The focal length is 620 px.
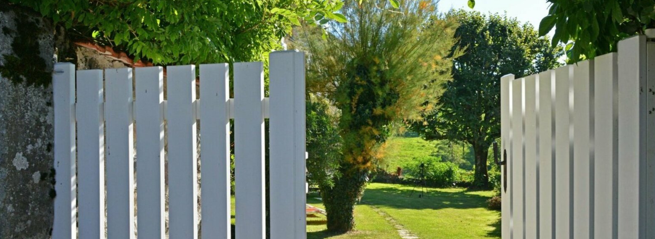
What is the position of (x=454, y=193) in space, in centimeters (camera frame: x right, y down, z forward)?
(423, 244, 2042)

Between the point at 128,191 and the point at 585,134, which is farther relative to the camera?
the point at 128,191

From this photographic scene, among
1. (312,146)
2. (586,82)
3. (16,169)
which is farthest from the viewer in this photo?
(312,146)

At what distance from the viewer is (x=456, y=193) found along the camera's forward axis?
20294 millimetres

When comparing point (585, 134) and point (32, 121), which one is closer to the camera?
point (585, 134)

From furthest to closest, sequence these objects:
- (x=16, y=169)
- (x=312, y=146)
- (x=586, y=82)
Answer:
1. (x=312, y=146)
2. (x=16, y=169)
3. (x=586, y=82)

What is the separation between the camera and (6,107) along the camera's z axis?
8.63 feet

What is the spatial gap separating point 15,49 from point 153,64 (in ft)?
6.01

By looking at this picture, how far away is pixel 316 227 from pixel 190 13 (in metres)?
10.6

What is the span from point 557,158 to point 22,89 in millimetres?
2278

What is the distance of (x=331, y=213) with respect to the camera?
497 inches

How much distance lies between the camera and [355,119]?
1278 centimetres

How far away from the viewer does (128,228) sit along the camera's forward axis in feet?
8.89

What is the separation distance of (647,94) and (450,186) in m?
20.7

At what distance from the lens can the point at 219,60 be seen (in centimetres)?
428

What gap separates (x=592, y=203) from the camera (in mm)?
2267

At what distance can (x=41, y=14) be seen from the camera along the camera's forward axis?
2.78 m

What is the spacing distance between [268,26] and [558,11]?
3.97 meters

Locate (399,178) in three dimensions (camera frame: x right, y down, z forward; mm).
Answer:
(2682, 2175, 22812)

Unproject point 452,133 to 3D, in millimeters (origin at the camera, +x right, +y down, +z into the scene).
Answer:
(4585, 507, 22481)

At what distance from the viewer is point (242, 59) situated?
5.50 metres

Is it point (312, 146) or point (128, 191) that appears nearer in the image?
point (128, 191)

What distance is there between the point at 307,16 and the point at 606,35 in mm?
2744
